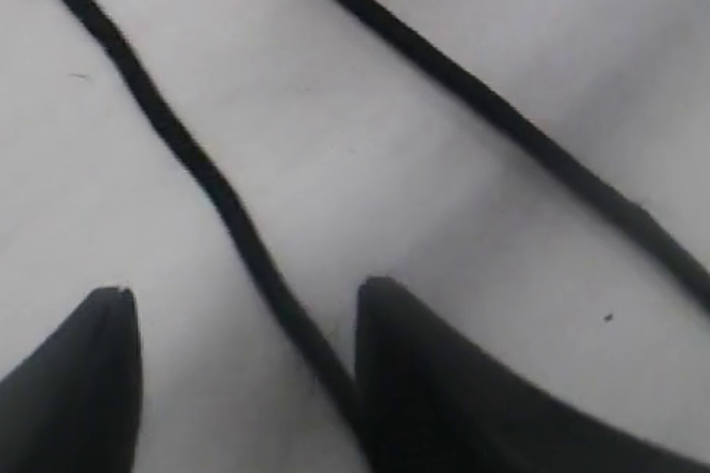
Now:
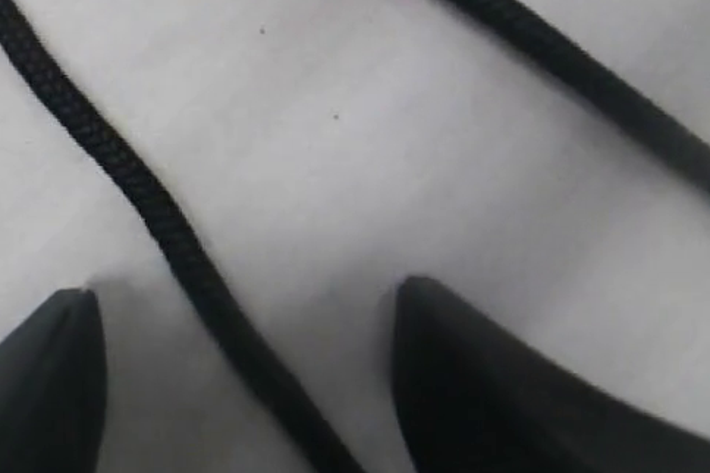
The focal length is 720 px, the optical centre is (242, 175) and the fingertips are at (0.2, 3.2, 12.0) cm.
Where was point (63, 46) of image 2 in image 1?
[169, 89]
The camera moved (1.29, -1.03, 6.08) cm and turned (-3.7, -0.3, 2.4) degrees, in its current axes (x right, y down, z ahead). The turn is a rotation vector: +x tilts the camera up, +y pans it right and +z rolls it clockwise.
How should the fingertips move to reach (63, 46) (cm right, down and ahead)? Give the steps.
In image 1: (169, 89)
Lens distortion: small
Corrected for the turn = (169, 89) rotated by (3.7, 0.3, -2.4) degrees = (168, 45)
Disparity in x = 168 − 63 = 105 px
Pixels from centre = 168 − 242 = -74 px
Depth = (focal length × move right − pixels from centre × move ahead) / disparity = (720 × 1.29 − (-74) × 6.08) / 105 = (928.8 − (-449.92)) / 105 = 1378.72 / 105 = 13.1 cm
Right of the camera = (x − centre x) × depth / focal length = (63 − 242) × 13.1 / 720 = -3.3 cm
Down from the camera = (y − centre y) × depth / focal length = (46 − 175) × 13.1 / 720 = -2.3 cm
Offset = (right, down, depth) − fingertips = (-3.3, -2.3, 13.1) − (0.2, 3.2, 12.0) = (-3.5, -5.5, 1.1) cm
Between the fingers? no
